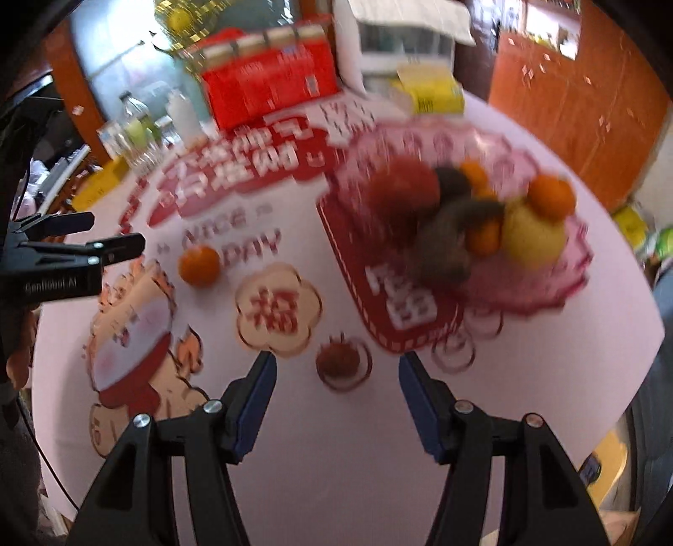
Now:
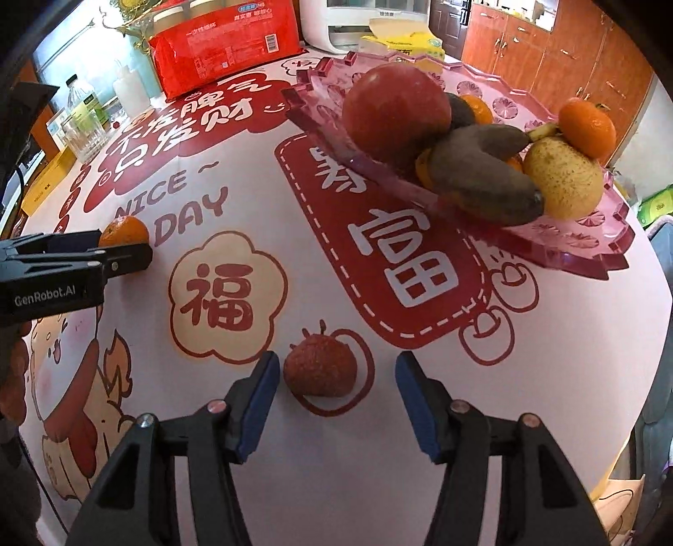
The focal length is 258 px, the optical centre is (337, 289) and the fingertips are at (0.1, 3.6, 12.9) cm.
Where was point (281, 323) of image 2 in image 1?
[316, 330]
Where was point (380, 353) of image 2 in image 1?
[377, 357]
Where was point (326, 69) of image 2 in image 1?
[357, 143]
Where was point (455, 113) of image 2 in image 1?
[452, 185]
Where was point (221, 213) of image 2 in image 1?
[275, 249]
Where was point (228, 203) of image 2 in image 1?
[280, 242]
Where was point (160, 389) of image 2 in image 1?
[224, 370]
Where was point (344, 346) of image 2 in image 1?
[354, 348]
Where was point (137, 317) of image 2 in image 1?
[208, 319]
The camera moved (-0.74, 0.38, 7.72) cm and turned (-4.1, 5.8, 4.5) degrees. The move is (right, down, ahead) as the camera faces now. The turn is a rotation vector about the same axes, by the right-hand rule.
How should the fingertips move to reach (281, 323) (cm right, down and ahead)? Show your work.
Same point in image 1: (316, 330)
Lens distortion: too large to triangulate
Depth by eye ≈ 13.5 cm
Right of the camera = (x - centre x) * depth / focal length = (281 - 337) * 13.5 / 258 = -2.9 cm
Down from the camera = (y - centre y) * depth / focal length = (323 - 289) * 13.5 / 258 = 1.8 cm
Offset = (right, down, depth) - fingertips = (-2.9, 1.8, 13.5) - (0.1, 3.6, 12.9) = (-3.0, -1.8, 0.6) cm
Between the fingers? maybe
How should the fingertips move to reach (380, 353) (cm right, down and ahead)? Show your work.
Same point in image 1: (377, 357)
Lens distortion: small
With the camera's turn undone = (377, 357) rotated by (4.1, -5.8, -4.5) degrees = (355, 335)
Disparity in x = 355 - 380 = -25 px
Pixels from centre = 355 - 337 = 18 px
Depth = (focal length * move right - pixels from centre * move ahead) / disparity = (258 * (-0.74) - 18 * 7.72) / (-25) = (-190.92 - 138.96) / (-25) = -329.88 / (-25) = 13.2 cm
Right of the camera ≈ 2.3 cm
Down from the camera ≈ 3.4 cm
Offset = (right, down, depth) - fingertips = (2.3, 3.4, 13.2) - (0.1, 3.6, 12.9) = (2.2, -0.2, 0.3) cm
Between the fingers? maybe
